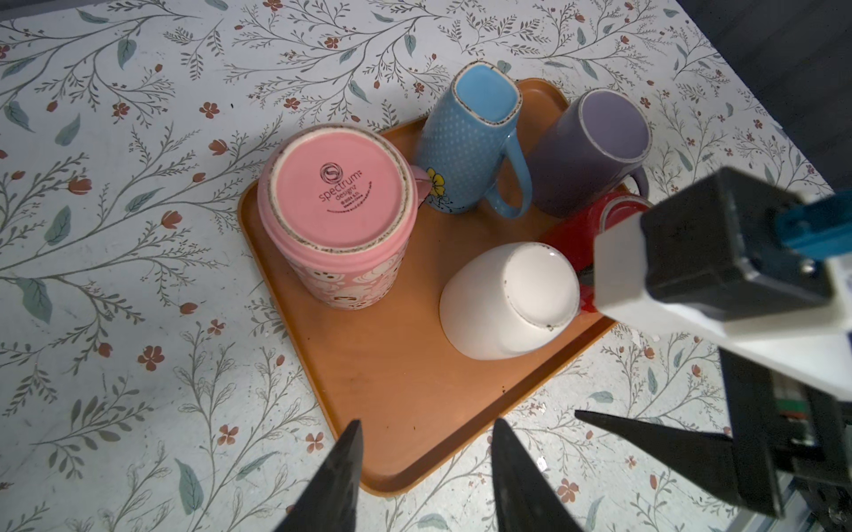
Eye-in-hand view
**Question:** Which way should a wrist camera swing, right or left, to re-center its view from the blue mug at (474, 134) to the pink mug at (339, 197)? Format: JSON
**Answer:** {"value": "left"}

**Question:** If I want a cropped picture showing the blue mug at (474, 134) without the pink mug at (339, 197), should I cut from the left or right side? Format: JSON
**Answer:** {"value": "left"}

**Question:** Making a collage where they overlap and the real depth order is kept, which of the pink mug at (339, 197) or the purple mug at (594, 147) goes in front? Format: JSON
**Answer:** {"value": "the pink mug"}

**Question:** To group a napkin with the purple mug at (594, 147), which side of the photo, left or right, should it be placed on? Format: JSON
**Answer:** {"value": "right"}

